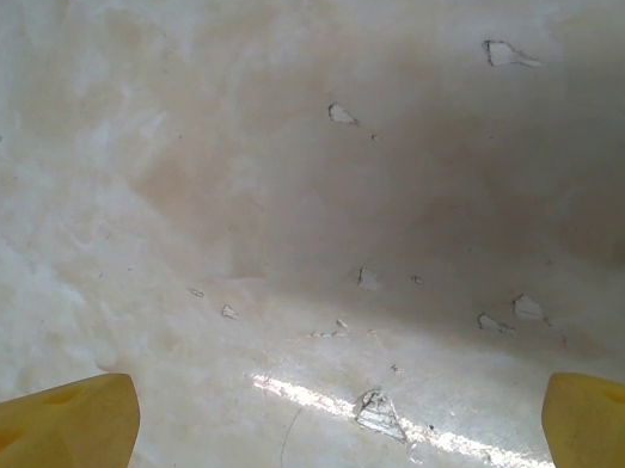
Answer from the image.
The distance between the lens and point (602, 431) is 7.3 centimeters.
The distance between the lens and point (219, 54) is 17.3 centimeters.
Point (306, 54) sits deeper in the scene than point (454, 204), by 2.1 centimeters.
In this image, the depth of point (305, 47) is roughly 15.7 centimeters.
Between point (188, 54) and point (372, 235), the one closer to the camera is point (372, 235).
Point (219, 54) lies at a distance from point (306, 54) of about 3.6 centimeters.
